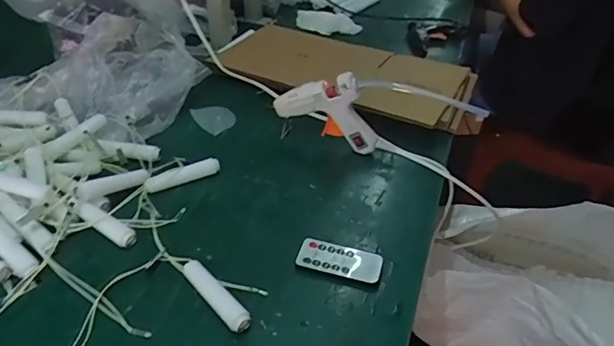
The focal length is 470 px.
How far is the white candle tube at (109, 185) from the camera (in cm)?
53.2
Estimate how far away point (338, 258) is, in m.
0.471
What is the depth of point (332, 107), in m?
0.590
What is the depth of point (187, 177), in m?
0.559
